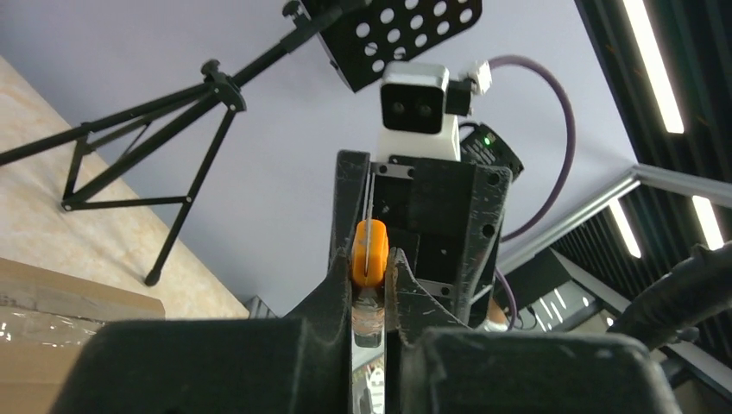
Say how far the tool tip is from the box at (57, 306). Answer: Looks like 0.282 m.
